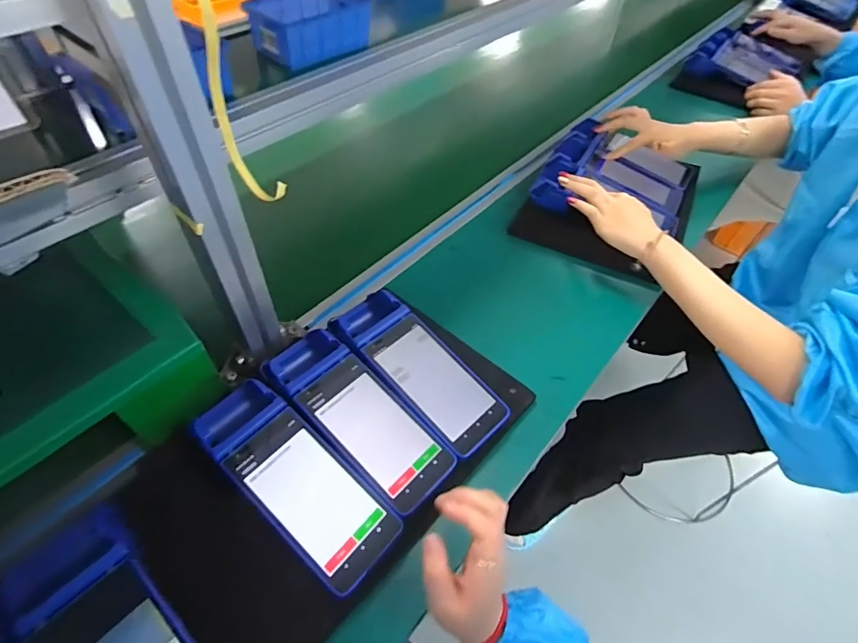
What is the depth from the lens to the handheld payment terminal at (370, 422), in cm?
48.0
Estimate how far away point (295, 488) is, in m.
0.413
